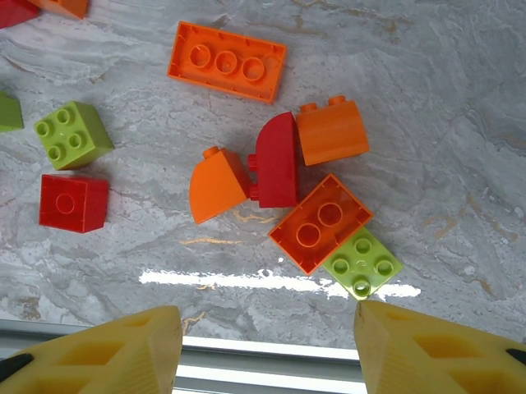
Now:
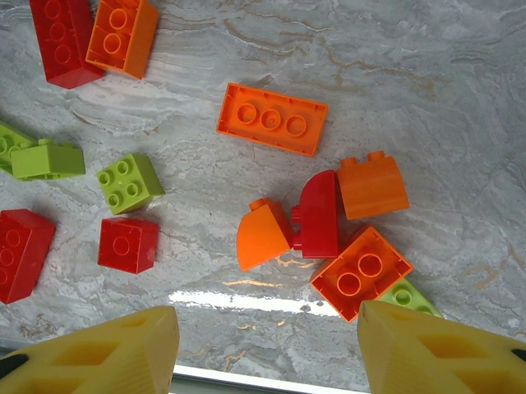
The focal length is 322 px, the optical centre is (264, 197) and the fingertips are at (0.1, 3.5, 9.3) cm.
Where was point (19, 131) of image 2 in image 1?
out of view
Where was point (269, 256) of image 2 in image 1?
[224, 208]
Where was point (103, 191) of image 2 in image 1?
[44, 145]
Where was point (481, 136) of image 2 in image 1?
[443, 81]
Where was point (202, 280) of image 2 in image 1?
[157, 240]
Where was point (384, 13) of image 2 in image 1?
out of view
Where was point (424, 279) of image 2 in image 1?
[385, 230]
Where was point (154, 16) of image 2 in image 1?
out of view
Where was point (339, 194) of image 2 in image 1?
[298, 140]
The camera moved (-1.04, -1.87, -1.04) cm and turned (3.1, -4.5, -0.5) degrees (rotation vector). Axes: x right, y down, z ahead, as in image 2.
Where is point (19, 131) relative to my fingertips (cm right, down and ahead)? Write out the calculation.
Same point in image 1: out of view, so can't triangulate
Depth ≈ 24.4 cm
Right of the camera ≈ -18.8 cm
Down from the camera ≈ -5.1 cm
Offset = (right, down, depth) - fingertips = (-18.8, -5.1, 24.4) - (0.1, 3.5, 9.3) = (-18.9, -8.6, 15.1) cm
Between the fingers? no
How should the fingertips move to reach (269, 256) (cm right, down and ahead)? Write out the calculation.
Same point in image 1: (224, 208)
Lens distortion: small
With the camera's turn undone = (224, 208) rotated by (-3.1, 4.5, 0.5) degrees = (249, 225)
Parallax in y = 225 - 256 = -31 px
Pixels from centre = 225 - 197 = 28 px
Depth = (focal length · move down - pixels from centre · move ahead) / parallax = (322 · (-1.87) - 28 · (-1.04)) / (-31) = (-602.14 - (-29.12)) / (-31) = -573.02 / (-31) = 18.5 cm
Right of the camera = (x - centre x) · depth / focal length = (269 - 264) · 18.5 / 322 = 0.3 cm
Down from the camera = (y - centre y) · depth / focal length = (256 - 197) · 18.5 / 322 = 3.4 cm
Offset = (right, down, depth) - fingertips = (0.3, 3.4, 18.5) - (0.1, 3.5, 9.3) = (0.2, -0.1, 9.2) cm
Between the fingers? no
